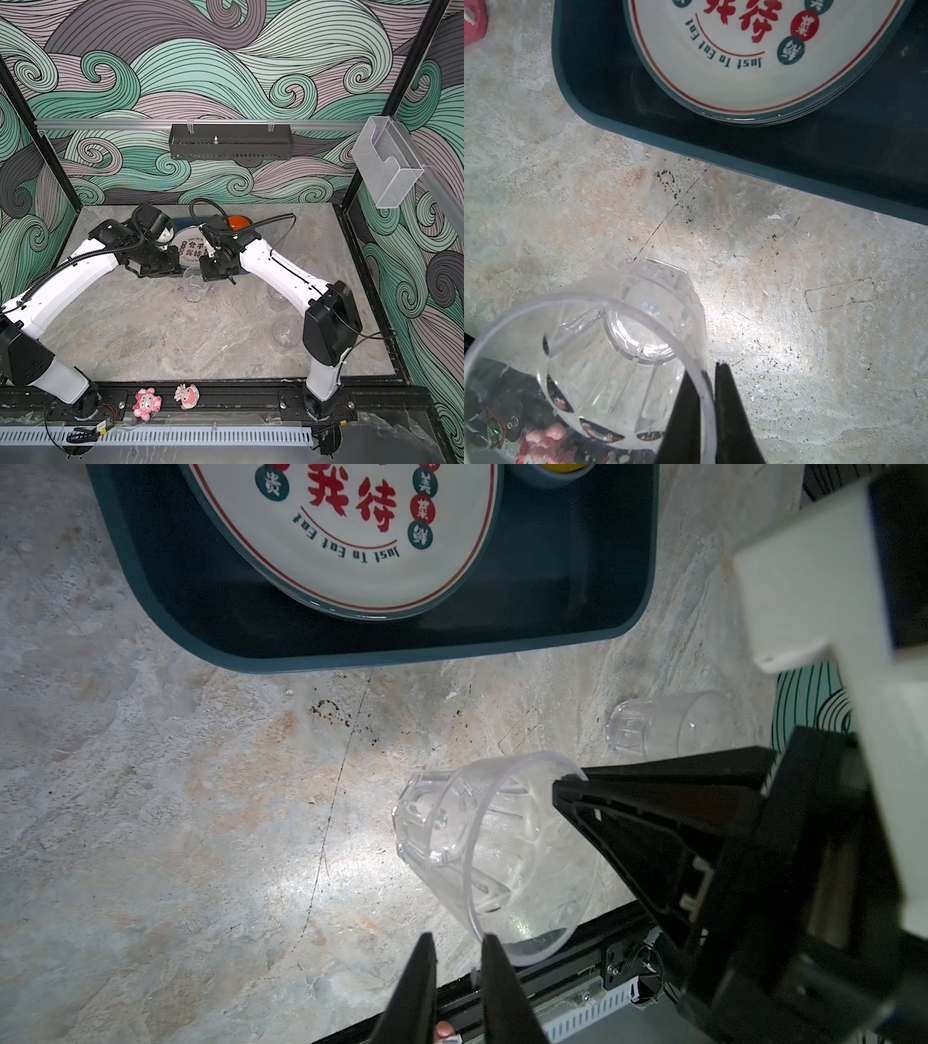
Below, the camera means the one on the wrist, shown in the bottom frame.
If you want to line up with the bin near (351, 657), is it a left or a right move? Answer in a sentence.
It's left for the bin near (351, 657).
Find how much the plate near (351, 539) is above or below the end effector axis, per the wrist camera. Report lengths in m. Answer in a sentence.
Shift 0.115m up to line up.
Left or right of the gripper: the plate near (351, 539)? Answer in a sentence.
It's left for the plate near (351, 539).
Determine if the end effector, advanced 0.38m along its pointing direction, would still be short of the plate near (351, 539). Reply YES or NO.
NO
Along the direction of approach, how far does the bin near (351, 657) lie ahead of the tips, in m? Answer in a sentence.
I'd say 0.138m.
In the wrist image, what vertical offset does the bin near (351, 657) have from the end effector's pointing axis, in m? Tell me briefly.
0.053m up in the tool frame.
